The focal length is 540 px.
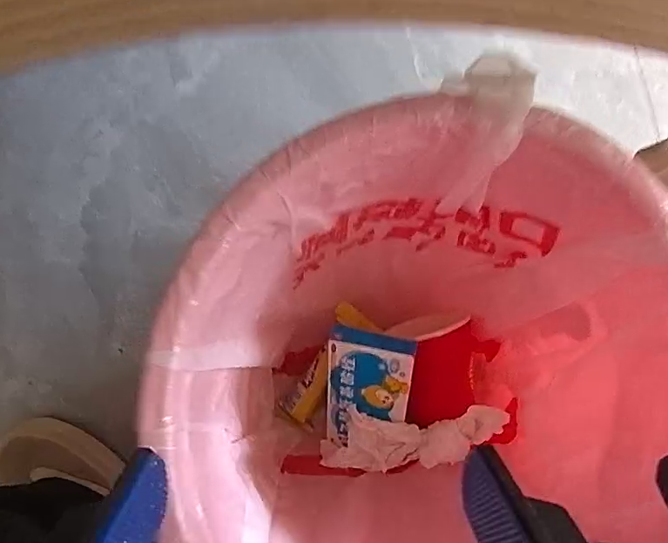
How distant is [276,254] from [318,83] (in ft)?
1.045

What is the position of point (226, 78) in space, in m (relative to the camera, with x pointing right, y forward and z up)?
(-0.103, 0.496, 0.192)

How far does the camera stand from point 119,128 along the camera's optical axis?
47.8cm

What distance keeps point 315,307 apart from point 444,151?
17.4cm

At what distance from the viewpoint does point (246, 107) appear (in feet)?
1.612

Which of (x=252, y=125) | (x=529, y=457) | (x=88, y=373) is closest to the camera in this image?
(x=529, y=457)

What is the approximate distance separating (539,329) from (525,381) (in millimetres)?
46

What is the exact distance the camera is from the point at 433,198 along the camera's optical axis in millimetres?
263

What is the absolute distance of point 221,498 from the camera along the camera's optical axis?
0.203 m

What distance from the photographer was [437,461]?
372 mm

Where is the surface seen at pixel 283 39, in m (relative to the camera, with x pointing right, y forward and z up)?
(-0.050, 0.509, 0.237)

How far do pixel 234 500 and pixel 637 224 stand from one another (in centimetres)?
22.3

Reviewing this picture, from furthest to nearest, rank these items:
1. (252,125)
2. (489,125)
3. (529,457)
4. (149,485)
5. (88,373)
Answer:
1. (252,125)
2. (88,373)
3. (529,457)
4. (489,125)
5. (149,485)

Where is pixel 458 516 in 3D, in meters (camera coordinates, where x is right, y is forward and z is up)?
(0.084, 0.321, -0.160)

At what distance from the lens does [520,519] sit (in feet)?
0.271

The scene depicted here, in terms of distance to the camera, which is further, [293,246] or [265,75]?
[265,75]

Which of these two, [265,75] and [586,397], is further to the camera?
[265,75]

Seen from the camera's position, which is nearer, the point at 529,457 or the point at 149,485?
the point at 149,485

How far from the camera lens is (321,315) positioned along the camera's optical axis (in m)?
0.379

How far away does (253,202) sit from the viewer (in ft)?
0.611

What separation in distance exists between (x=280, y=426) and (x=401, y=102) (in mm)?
288

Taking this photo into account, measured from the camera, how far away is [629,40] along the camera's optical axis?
119 millimetres

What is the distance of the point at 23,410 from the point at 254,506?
295 mm
